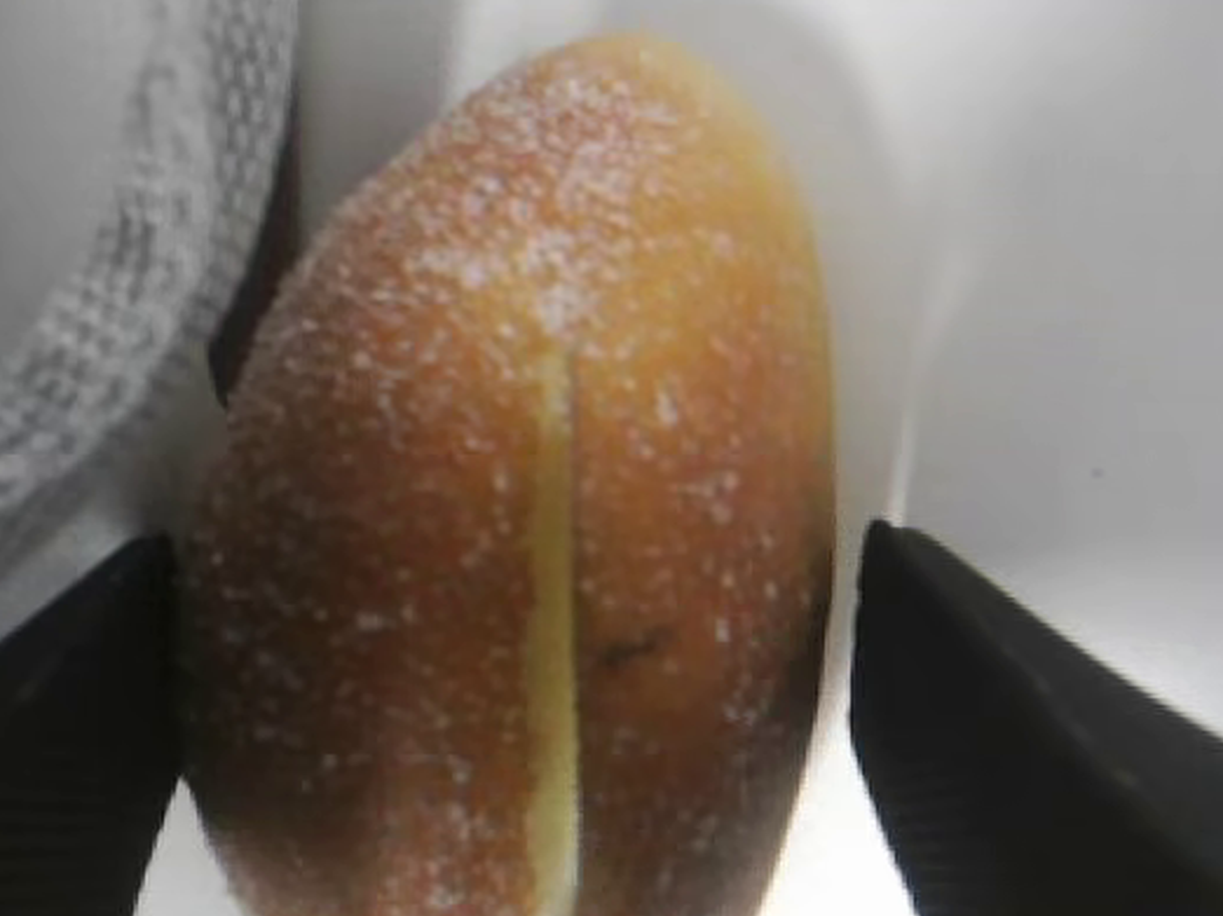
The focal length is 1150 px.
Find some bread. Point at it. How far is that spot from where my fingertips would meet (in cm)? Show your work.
Where the fingertips would meet: pixel (521, 615), depth ≈ 12.1 cm
Bread: pixel (509, 547), depth ≈ 9.5 cm
Ahead = object depth − fingertip depth = 9.5 − 12.1 = -2.6 cm
Right of the fingertips ≈ -0.1 cm
Down from the fingertips ≈ -1.1 cm
Distance = √(ahead² + right² + down²) = √((-2.6)² + (-0.1)² + (-1.1)²) = 2.8 cm
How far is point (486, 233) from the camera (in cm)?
10.3
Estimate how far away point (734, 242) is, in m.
0.106
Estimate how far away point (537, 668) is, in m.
0.094
